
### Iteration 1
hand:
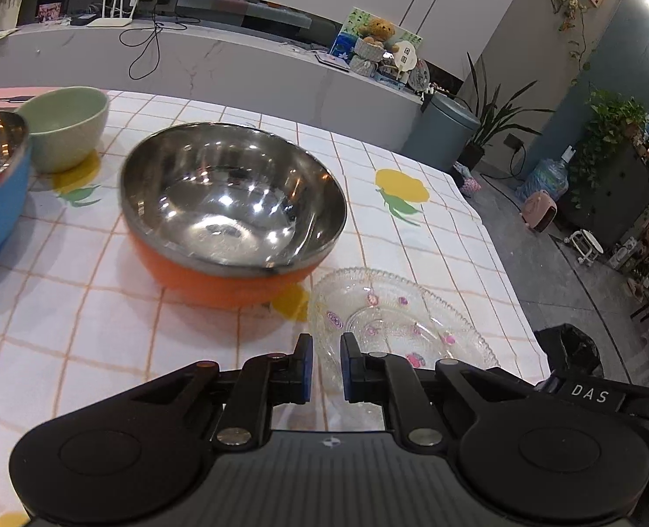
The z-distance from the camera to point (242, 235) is 18.7 cm.
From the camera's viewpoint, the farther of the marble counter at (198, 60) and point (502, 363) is the marble counter at (198, 60).
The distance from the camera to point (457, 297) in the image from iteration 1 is 28.0 cm.

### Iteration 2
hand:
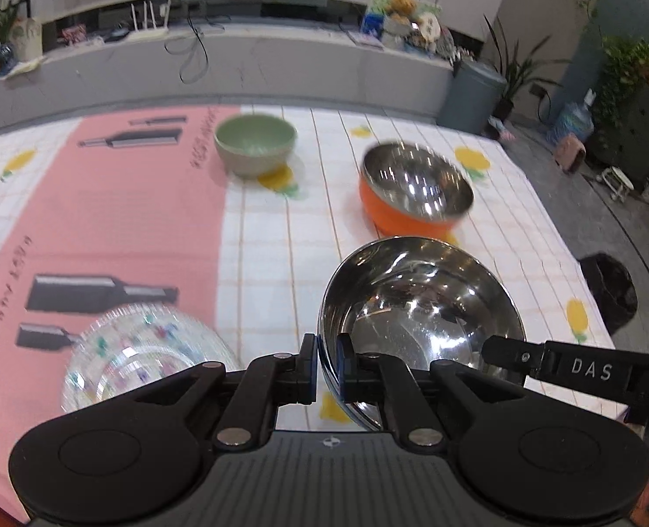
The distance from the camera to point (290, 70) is 126.0 cm.
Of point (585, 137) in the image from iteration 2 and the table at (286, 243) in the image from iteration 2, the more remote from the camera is point (585, 137) in the image from iteration 2.

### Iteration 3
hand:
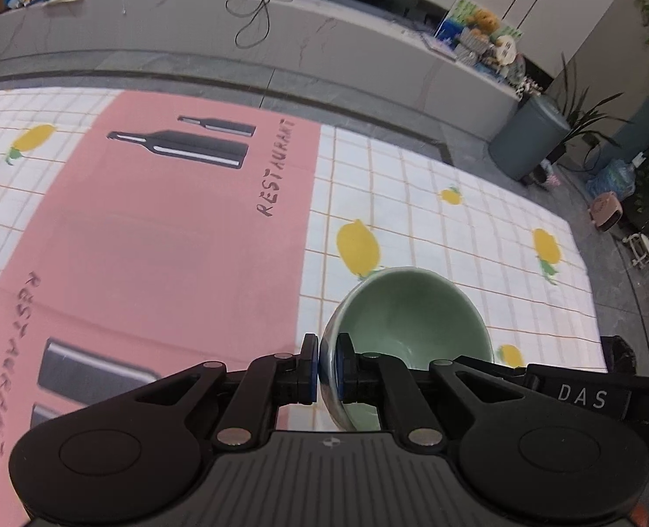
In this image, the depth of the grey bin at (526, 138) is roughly 115.9 cm.
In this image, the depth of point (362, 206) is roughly 35.4 cm.
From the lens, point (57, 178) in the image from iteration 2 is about 31.6 cm away.
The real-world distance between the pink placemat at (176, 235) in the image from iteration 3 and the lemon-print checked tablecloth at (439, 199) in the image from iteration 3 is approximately 32.0 cm.
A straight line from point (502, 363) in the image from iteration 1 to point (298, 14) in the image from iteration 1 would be 155.9 cm long.
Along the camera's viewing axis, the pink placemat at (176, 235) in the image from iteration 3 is 27.0 cm out.
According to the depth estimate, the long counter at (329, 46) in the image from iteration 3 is 109.2 cm from the camera.
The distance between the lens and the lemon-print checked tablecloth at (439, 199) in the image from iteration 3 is 40.6 cm.
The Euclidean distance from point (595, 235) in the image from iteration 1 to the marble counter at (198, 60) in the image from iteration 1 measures 291.4 cm.
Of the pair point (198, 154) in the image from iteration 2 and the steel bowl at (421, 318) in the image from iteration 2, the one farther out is point (198, 154) in the image from iteration 2.
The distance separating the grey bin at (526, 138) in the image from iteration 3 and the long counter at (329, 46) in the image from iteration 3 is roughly 92.8 cm.
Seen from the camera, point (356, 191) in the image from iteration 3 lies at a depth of 36.1 cm.
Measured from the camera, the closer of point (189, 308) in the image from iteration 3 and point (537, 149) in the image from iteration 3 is point (189, 308) in the image from iteration 3.
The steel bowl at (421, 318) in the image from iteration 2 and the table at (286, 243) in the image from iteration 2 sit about 16.4 cm from each other.
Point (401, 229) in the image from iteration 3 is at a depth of 35.5 cm.
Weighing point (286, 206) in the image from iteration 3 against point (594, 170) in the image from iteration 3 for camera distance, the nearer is point (286, 206) in the image from iteration 3.
